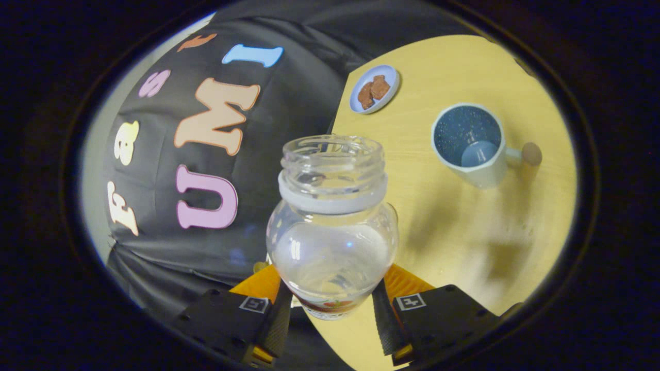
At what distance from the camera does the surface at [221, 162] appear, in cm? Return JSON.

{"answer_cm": 54.7}

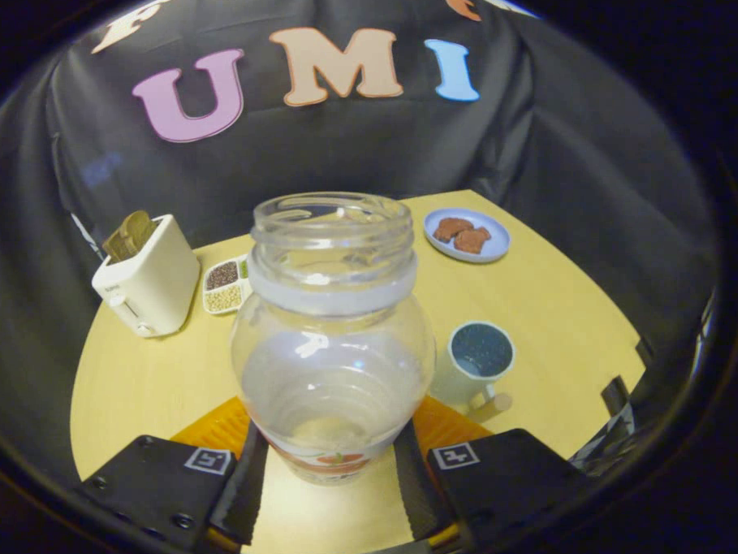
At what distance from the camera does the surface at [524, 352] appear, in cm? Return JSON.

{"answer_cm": 34.2}

